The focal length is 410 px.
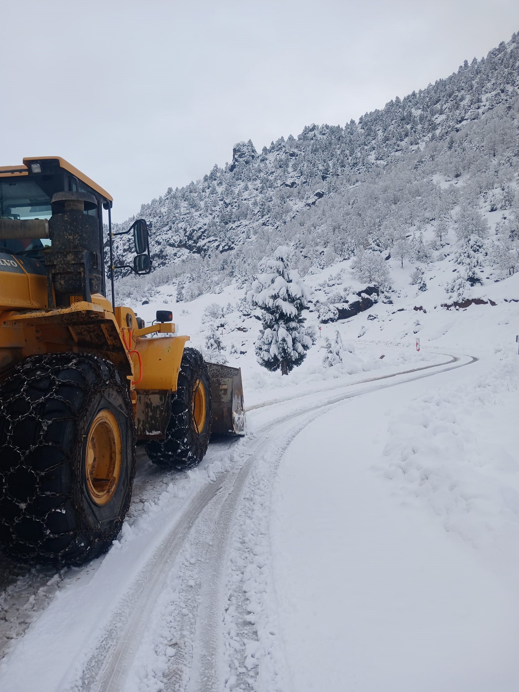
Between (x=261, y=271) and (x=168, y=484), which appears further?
(x=261, y=271)

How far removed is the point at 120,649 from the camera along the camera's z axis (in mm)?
2180

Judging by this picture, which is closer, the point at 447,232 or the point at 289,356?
the point at 289,356

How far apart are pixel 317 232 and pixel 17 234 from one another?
7996 centimetres

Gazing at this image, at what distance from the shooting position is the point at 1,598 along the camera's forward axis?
2.55 meters

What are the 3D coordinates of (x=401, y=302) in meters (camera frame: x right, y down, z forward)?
(16.72, -5.16, 48.09)

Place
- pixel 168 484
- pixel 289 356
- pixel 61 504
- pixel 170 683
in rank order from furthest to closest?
pixel 289 356
pixel 168 484
pixel 61 504
pixel 170 683

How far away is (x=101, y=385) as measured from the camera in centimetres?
292

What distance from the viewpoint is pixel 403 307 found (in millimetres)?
46376

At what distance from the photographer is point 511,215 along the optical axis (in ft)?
175

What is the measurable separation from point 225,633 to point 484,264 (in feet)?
170

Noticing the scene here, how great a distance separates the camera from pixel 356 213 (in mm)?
76681

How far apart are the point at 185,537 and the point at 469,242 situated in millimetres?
54211

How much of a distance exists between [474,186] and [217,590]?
75937 mm

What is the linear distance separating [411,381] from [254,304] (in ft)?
38.7

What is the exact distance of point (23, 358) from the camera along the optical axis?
313cm

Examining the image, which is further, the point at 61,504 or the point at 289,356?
the point at 289,356

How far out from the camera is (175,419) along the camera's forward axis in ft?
15.8

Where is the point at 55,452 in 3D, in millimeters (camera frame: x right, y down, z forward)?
(-1250, 652, 2494)

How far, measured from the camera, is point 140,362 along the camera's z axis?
4402 mm

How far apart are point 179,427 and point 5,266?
8.51 feet

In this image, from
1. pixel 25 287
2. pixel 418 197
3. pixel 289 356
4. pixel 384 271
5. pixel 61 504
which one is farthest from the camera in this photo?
pixel 418 197

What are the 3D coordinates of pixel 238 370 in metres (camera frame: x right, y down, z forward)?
(-0.35, 0.42, 6.84)
